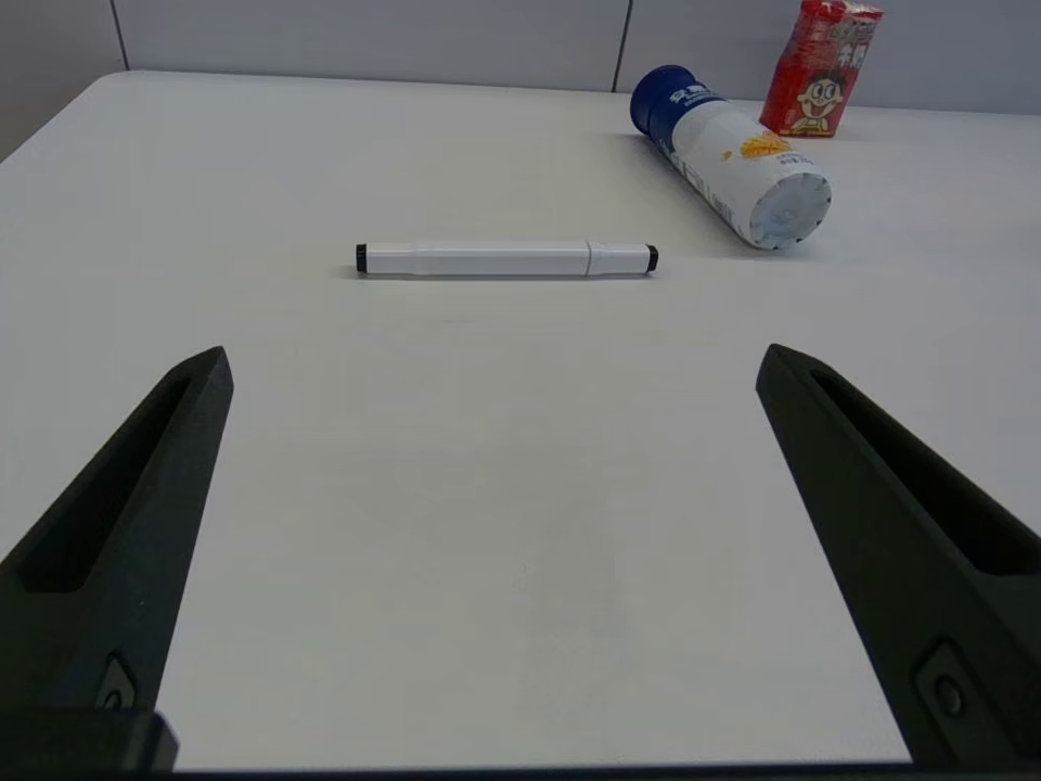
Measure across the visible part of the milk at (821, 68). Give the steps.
Actual size ≈ 5.5 cm
Edge pixels: (782, 52), (855, 82)
Size in the image = √((855 - 782)² + (82 - 52)²) = 79 px
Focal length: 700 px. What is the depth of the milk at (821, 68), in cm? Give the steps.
Distance = focal length · actual size / size in the image = 700 · 5.5 / 79 = 48.7 cm
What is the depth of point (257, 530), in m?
0.222
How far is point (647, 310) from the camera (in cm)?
33.1
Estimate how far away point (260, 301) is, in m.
0.320
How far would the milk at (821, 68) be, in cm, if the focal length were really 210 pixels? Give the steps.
Distance = focal length · actual size / size in the image = 210 · 5.5 / 79 = 14.6 cm
